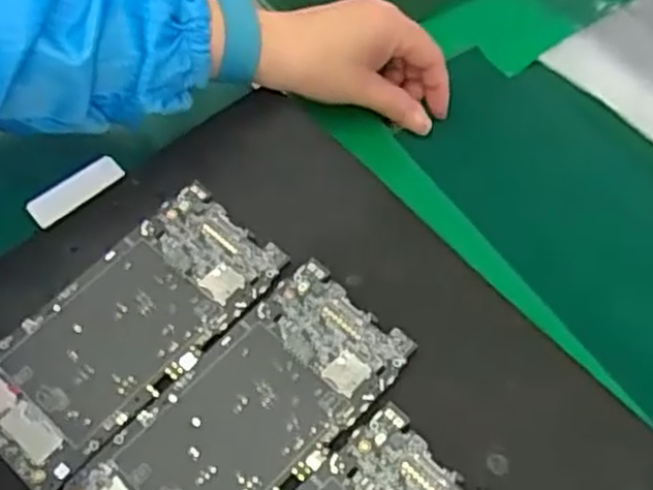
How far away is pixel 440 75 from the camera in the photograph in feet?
1.55

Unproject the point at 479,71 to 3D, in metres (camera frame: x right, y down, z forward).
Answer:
(0.099, -0.111, 0.512)

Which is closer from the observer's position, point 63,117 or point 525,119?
point 63,117

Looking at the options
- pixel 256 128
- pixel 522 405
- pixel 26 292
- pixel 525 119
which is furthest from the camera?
pixel 525 119

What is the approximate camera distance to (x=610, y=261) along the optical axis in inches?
17.57

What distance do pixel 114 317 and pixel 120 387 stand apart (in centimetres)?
3.6

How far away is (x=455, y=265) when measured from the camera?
0.39 meters

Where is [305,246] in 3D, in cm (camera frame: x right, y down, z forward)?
(-1.1, 0.1, 39.8)

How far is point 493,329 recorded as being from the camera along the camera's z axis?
14.69 inches

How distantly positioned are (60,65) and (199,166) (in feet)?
0.29

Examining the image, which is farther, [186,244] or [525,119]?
[525,119]

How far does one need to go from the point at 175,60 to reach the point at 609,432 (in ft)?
0.92

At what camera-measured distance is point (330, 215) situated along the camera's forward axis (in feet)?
1.33

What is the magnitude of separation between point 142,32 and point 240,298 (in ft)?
0.47

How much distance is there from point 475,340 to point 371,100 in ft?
0.56

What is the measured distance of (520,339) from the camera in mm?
370

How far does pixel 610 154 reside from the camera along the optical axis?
1.564 feet

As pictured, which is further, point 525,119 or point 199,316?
point 525,119

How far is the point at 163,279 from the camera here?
0.39 meters

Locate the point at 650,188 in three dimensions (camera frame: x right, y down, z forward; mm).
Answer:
(189, -33, 464)

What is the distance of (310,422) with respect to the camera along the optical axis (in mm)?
355

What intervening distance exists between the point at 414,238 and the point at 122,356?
15.3 centimetres

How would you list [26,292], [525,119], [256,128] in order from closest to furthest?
[26,292], [256,128], [525,119]
